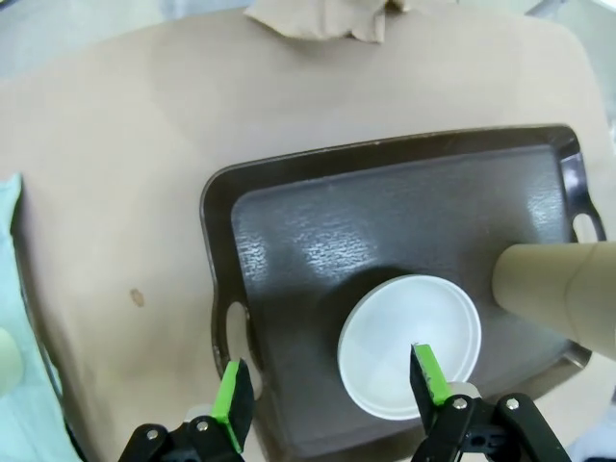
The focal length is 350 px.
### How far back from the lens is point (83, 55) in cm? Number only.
22.6

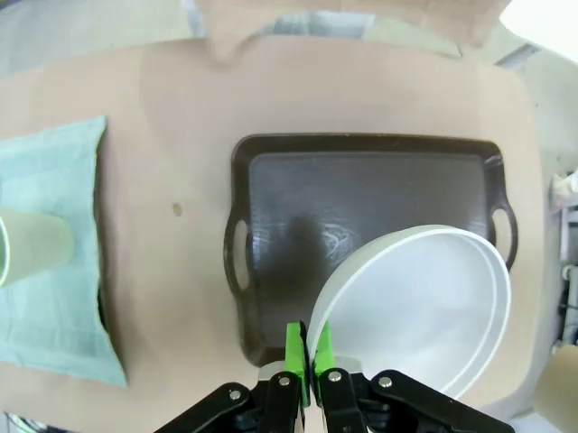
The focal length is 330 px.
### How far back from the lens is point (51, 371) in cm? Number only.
34.7

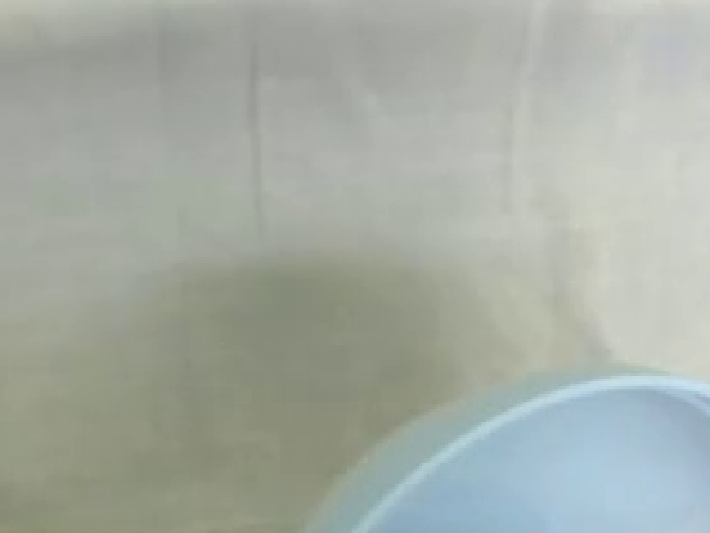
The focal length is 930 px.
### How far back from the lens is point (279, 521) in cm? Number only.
23.5

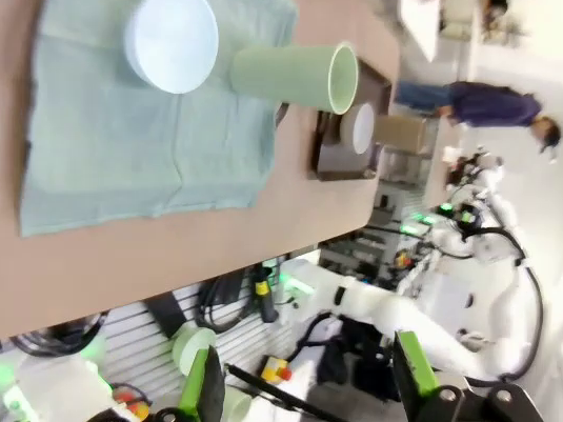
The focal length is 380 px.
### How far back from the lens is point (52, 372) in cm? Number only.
47.2

